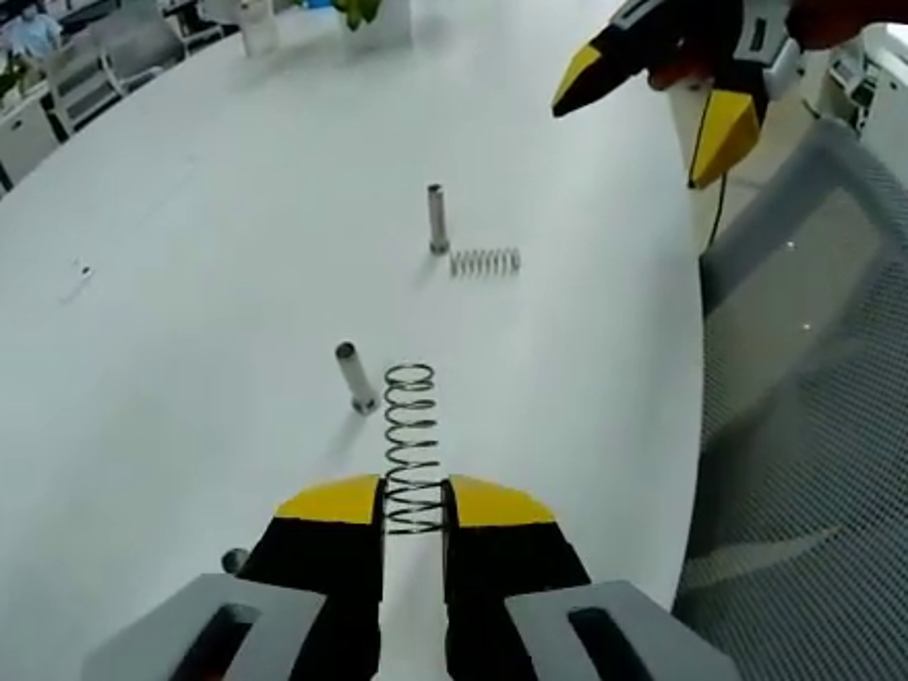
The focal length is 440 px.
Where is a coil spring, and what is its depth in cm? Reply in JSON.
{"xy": [476, 259], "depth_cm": 34.1}
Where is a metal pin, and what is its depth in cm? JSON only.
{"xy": [360, 392], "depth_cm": 24.7}
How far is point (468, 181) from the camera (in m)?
0.42
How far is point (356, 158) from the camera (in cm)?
46.9
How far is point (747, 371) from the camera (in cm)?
26.7
